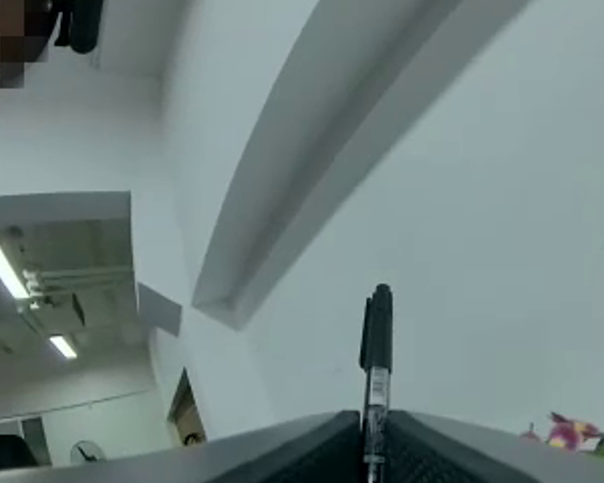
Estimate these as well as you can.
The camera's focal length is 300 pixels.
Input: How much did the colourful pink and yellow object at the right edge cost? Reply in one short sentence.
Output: The photo doesn't show what it cost, so I can't tell.
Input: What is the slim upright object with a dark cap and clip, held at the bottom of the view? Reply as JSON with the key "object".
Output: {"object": "pen"}
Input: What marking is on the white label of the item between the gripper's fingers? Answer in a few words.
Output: Small dark printed markings
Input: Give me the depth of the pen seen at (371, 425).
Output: 10.2 centimeters
